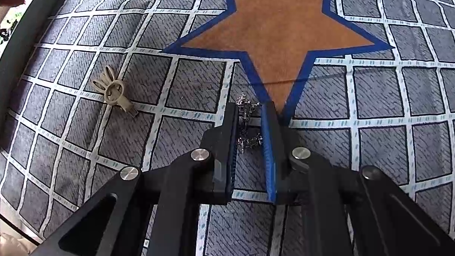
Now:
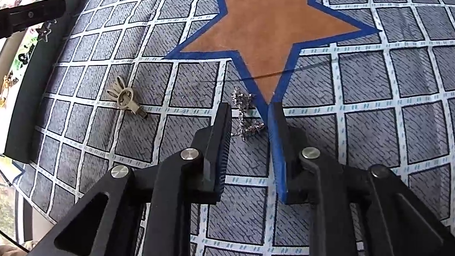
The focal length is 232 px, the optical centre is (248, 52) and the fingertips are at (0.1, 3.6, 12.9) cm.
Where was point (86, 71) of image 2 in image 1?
[71, 56]
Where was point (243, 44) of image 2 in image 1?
[252, 45]
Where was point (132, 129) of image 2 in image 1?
[120, 128]
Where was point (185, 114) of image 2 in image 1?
[184, 117]
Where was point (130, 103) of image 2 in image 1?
[120, 98]
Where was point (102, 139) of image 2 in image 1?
[84, 135]
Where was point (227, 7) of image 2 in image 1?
[235, 4]
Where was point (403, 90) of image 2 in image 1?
[414, 108]
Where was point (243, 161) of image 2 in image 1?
[250, 175]
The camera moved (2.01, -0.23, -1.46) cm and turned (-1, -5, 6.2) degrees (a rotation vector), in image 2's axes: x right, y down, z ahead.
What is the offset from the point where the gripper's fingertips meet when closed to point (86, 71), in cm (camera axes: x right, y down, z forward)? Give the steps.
Match in image 1: (71, 56)
Lens distortion: too large to triangulate
Depth by eye: about 19.6 cm
Right of the camera: about -16.7 cm
Down from the camera: about 1.9 cm
Offset = (right, down, depth) - fingertips = (-16.7, 1.9, 19.6) - (0.1, 3.6, 12.9) = (-16.8, -1.7, 6.7) cm
Would closing now pinch that exact spot? no
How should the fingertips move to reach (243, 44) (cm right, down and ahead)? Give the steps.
Match in image 1: (252, 45)
Lens distortion: small
Corrected for the turn = (252, 45) rotated by (1, 5, -6.2) degrees = (271, 39)
Parallax in x = 271 - 243 = 28 px
Pixels from centre = 271 - 248 = 23 px
Depth = (focal length * move right - pixels from centre * move ahead) / parallax = (232 * 2.01 - 23 * (-1.46)) / 28 = (466.32 - (-33.58)) / 28 = 499.9 / 28 = 17.9 cm
Right of the camera = (x - centre x) * depth / focal length = (243 - 248) * 17.9 / 232 = -0.4 cm
Down from the camera = (y - centre y) * depth / focal length = (44 - 52) * 17.9 / 232 = -0.6 cm
Offset = (right, down, depth) - fingertips = (-0.4, -0.6, 17.9) - (0.1, 3.6, 12.9) = (-0.5, -4.2, 5.0) cm
Would closing now pinch that exact spot? no
